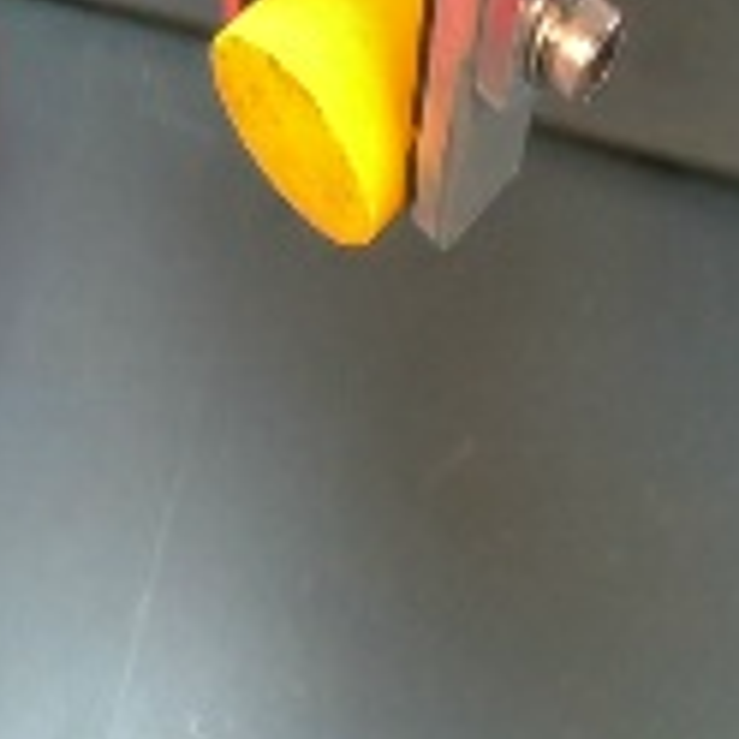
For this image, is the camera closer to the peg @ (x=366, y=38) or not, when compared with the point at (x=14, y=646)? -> yes
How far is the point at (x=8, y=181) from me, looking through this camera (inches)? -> ~11 inches
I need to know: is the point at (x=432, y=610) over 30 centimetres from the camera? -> no
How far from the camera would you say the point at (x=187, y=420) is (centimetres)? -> ~26 centimetres
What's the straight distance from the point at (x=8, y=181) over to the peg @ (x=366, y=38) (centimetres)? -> ~19 centimetres
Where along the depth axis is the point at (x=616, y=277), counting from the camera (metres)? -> ~0.29 metres
